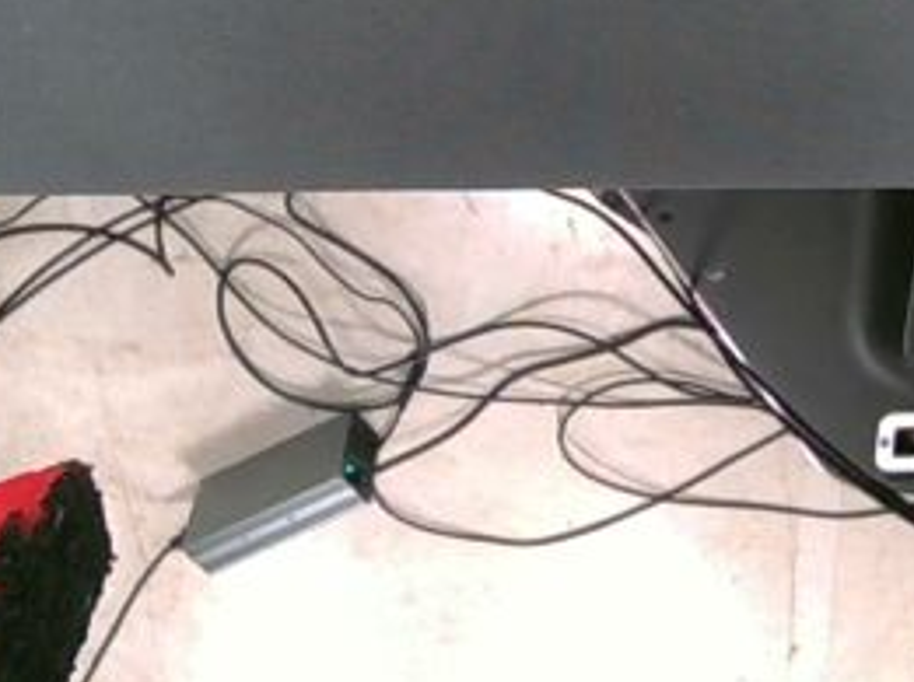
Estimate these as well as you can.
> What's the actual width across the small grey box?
about 0.1 m
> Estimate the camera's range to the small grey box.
about 1.4 m
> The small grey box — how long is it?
about 0.2 m
